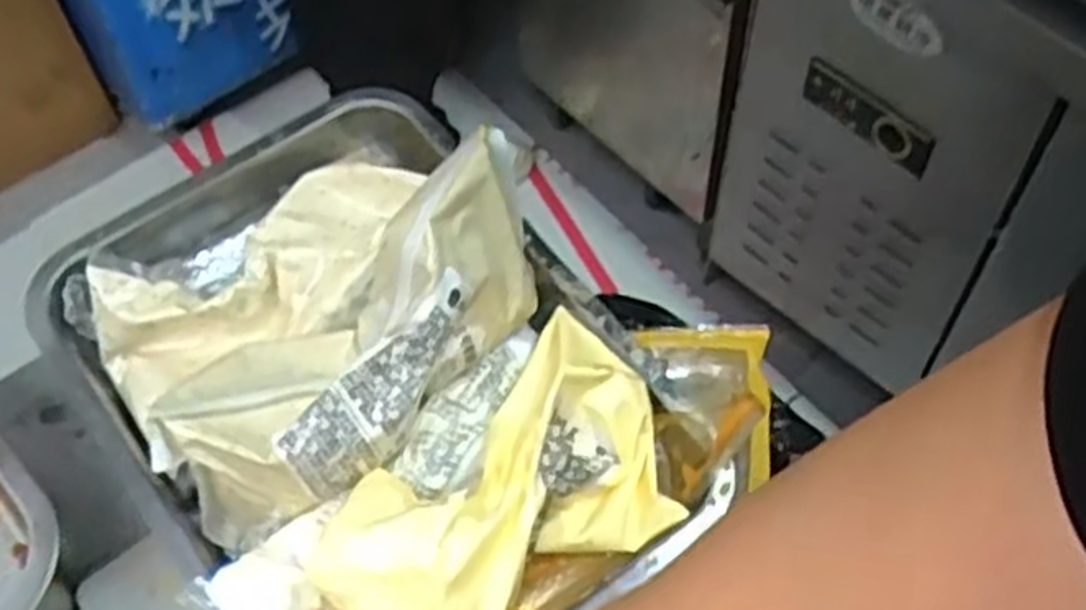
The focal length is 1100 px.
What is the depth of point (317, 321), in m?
0.539
